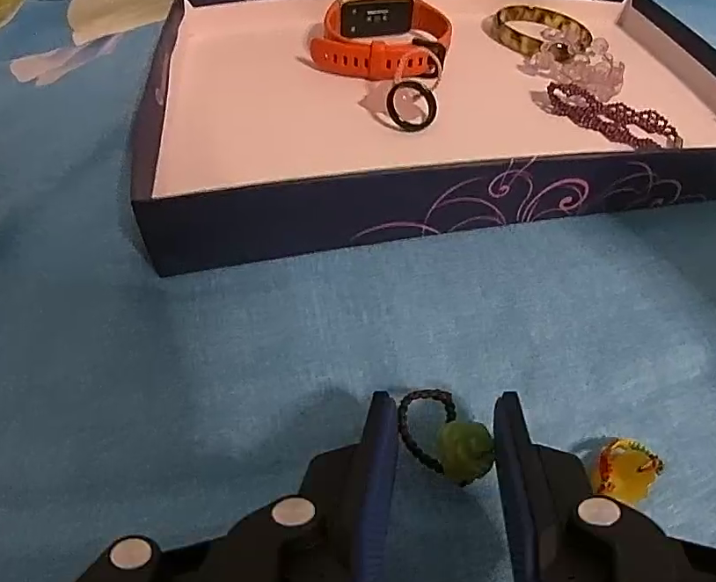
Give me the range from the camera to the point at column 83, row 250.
17.3 centimetres
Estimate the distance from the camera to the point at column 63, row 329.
15.3 centimetres
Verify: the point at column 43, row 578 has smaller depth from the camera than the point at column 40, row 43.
yes
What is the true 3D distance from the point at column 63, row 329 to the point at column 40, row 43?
27.3 centimetres
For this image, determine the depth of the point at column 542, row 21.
30.0 centimetres
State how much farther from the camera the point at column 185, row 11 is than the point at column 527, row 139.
4.3 centimetres
